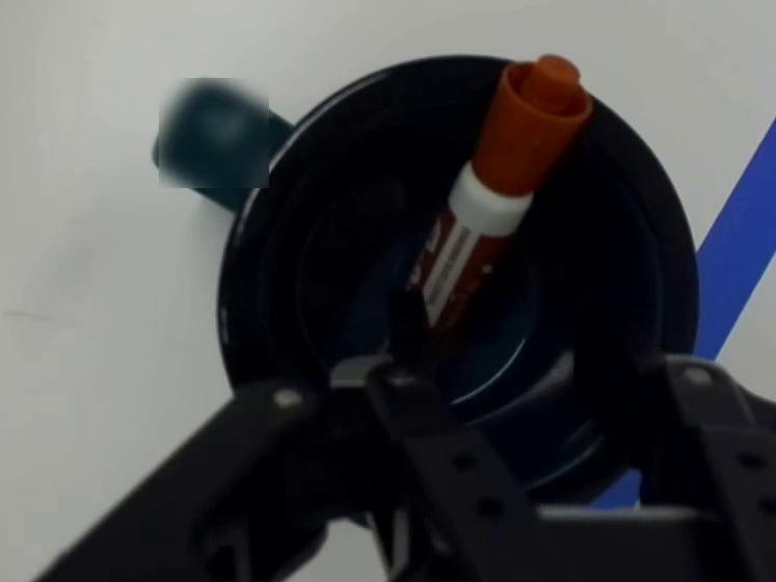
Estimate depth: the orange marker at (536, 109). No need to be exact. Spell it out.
One hundred forty-three millimetres.
